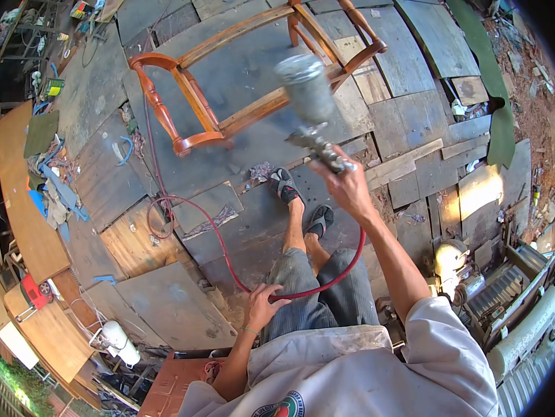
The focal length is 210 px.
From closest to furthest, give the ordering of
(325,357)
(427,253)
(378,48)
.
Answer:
(325,357) → (378,48) → (427,253)

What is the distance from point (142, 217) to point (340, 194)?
4.215 ft

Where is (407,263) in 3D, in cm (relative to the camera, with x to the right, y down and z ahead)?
(22.7, 9.3, 31.0)

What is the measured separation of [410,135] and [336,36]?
0.71 m

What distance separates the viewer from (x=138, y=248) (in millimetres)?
1266

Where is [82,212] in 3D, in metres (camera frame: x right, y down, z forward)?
(-1.534, 0.021, 1.156)

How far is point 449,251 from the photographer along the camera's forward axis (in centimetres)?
100.3

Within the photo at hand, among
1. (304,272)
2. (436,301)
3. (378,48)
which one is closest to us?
(436,301)

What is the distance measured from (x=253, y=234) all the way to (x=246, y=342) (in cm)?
78.6

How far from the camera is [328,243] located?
1.19m

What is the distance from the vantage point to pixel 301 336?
0.43 meters

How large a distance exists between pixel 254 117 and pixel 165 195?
0.80m

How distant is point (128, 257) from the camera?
1.29 meters

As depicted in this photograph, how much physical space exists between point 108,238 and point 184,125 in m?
1.07

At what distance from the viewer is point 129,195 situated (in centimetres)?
112.9

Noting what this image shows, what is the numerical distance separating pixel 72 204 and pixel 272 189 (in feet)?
5.66

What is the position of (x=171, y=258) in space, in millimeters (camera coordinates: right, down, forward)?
(-710, 341, 1285)

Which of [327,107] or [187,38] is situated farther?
[187,38]

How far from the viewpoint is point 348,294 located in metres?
0.55

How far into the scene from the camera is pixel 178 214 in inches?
44.62

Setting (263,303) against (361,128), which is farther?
(361,128)

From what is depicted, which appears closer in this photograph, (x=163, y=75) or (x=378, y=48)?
(x=378, y=48)

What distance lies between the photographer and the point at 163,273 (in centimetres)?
119.3
